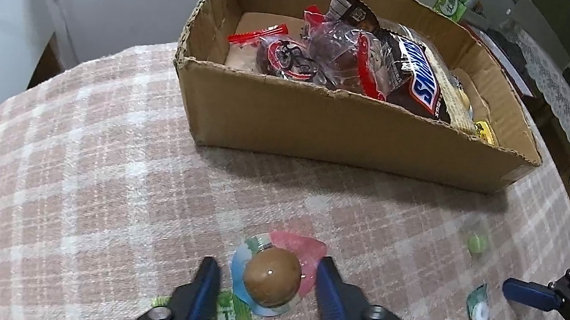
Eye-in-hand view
**Does the width of the brown ball snack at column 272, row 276 exceed 1 centimetre?
A: No
B: Yes**
B: Yes

**Considering only the vertical axis of the image, is the box at column 236, row 109 down or up from the brown ball snack?
A: down
B: up**
B: up

**Where the brown ball snack is the reference, is the cloth at column 82, row 202 right or left of it in the photo?
A: right
B: left**
B: left

